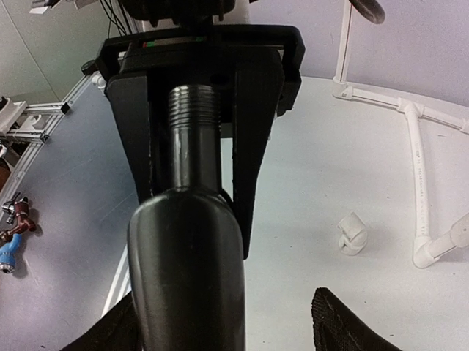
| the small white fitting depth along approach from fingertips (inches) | 7.0 |
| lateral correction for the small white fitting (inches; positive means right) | 6.5 |
